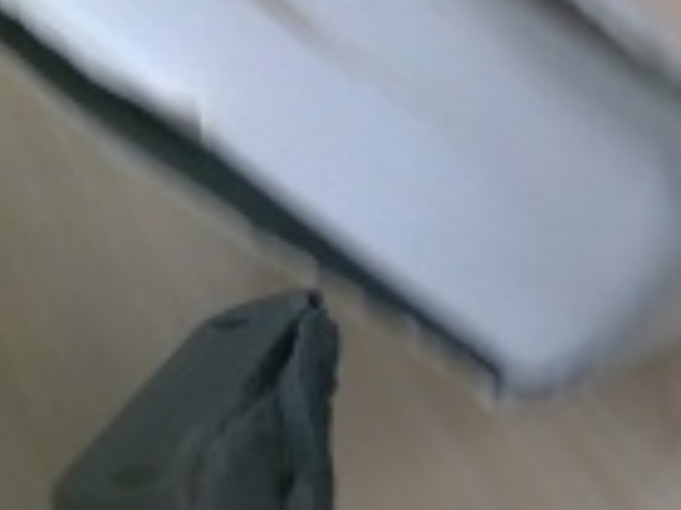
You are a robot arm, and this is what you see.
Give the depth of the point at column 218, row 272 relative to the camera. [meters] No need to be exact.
I'd say 0.31 meters.
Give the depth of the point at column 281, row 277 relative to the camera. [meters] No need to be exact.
I'd say 0.31 meters.
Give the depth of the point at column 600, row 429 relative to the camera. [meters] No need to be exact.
I'd say 0.27 meters.
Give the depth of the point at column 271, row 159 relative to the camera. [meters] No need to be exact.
I'd say 0.17 meters.
